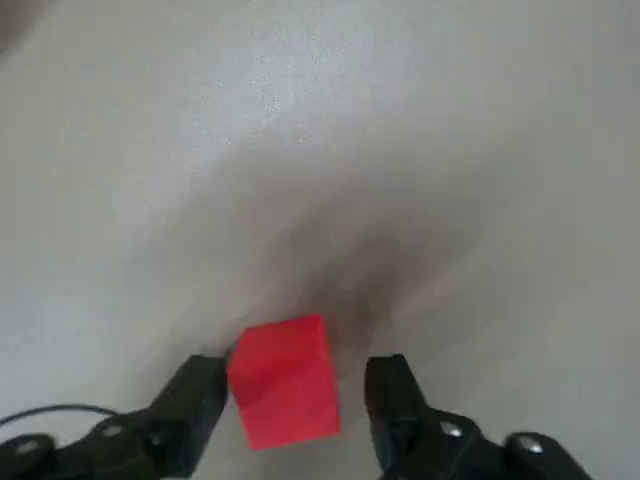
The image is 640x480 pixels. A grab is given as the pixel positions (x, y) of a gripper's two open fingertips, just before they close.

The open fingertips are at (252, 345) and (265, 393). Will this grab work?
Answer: No

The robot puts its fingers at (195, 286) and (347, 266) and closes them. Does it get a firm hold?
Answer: No

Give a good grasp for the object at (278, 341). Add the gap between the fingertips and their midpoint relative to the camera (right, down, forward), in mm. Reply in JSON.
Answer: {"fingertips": [[225, 376], [358, 348]], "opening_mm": 57, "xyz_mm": [-13, 49, 160]}

